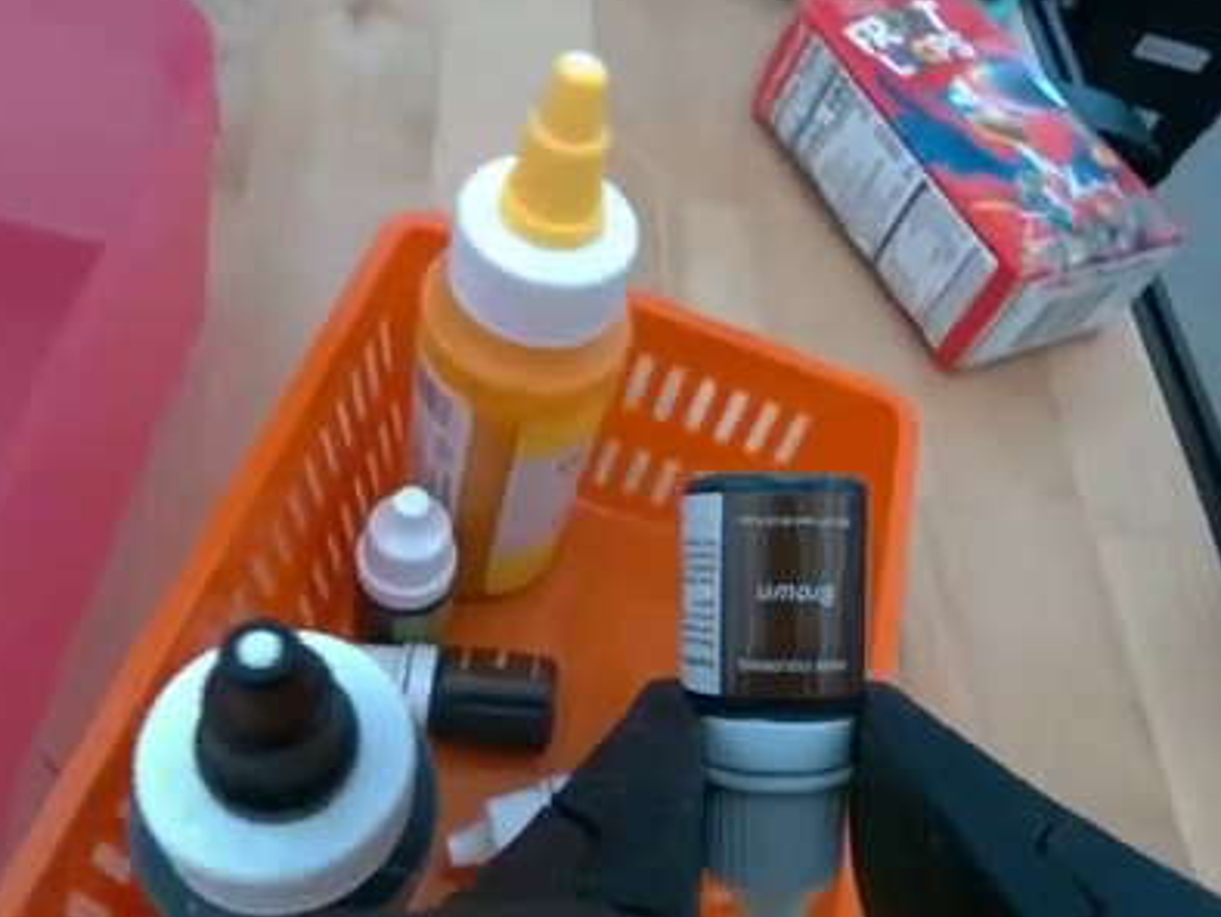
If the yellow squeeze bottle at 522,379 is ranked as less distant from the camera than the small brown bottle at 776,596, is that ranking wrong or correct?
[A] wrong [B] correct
A

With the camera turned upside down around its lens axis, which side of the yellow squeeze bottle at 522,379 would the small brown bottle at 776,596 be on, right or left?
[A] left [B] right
A

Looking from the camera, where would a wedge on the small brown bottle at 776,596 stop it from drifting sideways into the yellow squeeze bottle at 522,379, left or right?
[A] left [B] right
A

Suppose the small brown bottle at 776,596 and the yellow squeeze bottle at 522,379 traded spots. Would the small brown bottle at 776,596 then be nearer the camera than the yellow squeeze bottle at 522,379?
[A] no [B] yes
A

